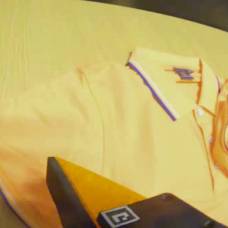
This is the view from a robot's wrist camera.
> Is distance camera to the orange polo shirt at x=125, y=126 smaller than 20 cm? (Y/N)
N
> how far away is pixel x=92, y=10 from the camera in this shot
about 38.1 cm
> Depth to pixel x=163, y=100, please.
about 28.0 cm
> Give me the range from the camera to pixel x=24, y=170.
about 17.5 cm
